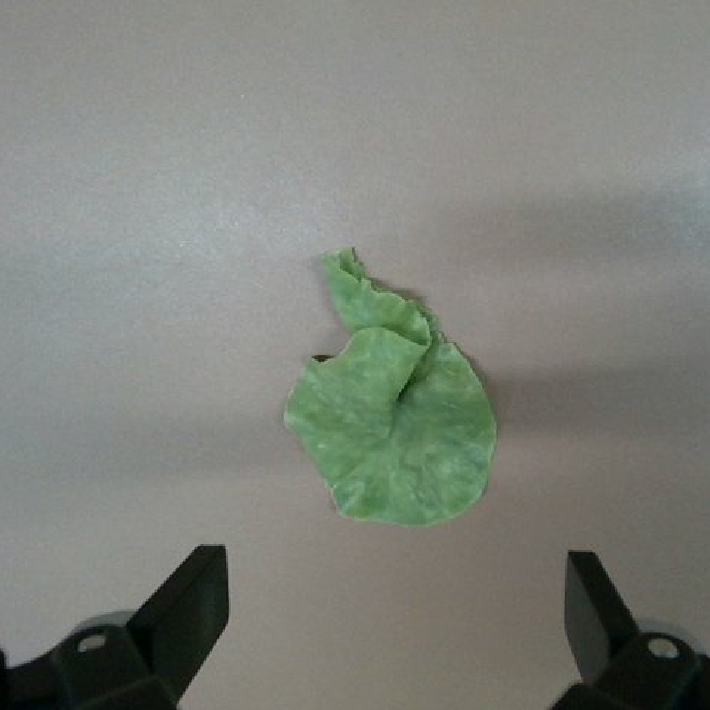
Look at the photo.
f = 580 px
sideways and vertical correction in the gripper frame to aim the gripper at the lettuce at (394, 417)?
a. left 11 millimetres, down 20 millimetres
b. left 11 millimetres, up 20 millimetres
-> b. left 11 millimetres, up 20 millimetres
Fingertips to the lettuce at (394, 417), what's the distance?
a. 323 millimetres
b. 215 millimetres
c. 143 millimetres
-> c. 143 millimetres
